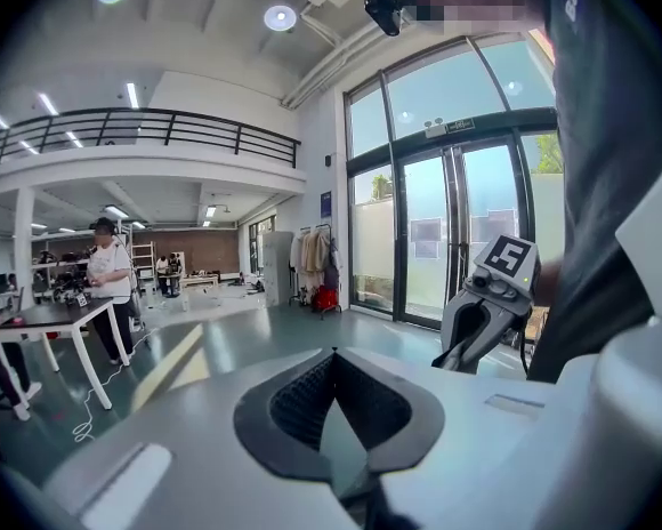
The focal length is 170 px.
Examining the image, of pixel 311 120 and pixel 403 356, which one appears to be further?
pixel 311 120

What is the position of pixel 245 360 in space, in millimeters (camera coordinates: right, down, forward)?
(-913, 1020, 1599)

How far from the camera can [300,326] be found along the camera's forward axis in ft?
8.281

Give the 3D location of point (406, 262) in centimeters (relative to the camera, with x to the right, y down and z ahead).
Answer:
(111.7, -4.3, 240.4)

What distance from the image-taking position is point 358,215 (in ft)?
9.828

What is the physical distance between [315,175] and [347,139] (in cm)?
94.3

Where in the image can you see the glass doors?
(432, 245)

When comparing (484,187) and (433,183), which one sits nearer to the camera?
(484,187)

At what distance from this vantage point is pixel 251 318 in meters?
2.798

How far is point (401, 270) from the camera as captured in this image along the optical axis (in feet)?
8.020

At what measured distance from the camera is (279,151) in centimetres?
330.5

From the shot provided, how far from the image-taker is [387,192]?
8.339 ft

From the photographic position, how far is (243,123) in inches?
105.56

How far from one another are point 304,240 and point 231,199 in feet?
10.051

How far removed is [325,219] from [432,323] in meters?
2.458

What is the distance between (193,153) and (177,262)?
465.9 cm

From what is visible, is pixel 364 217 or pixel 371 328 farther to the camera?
pixel 364 217

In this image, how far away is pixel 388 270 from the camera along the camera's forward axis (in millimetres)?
2644
